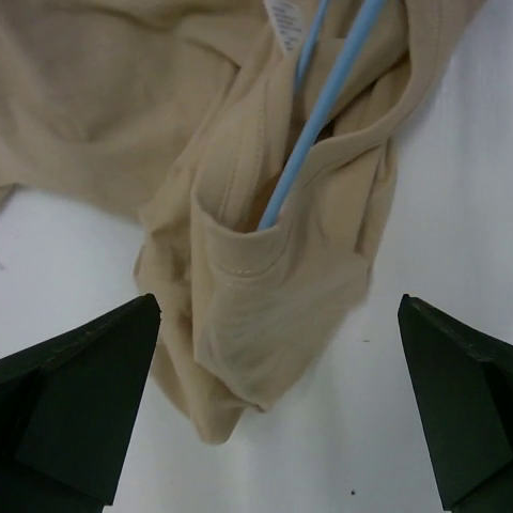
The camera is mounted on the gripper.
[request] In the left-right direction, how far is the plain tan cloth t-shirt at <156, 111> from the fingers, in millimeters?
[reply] left: 72
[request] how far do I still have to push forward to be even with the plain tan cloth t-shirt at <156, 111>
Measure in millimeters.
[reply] 135
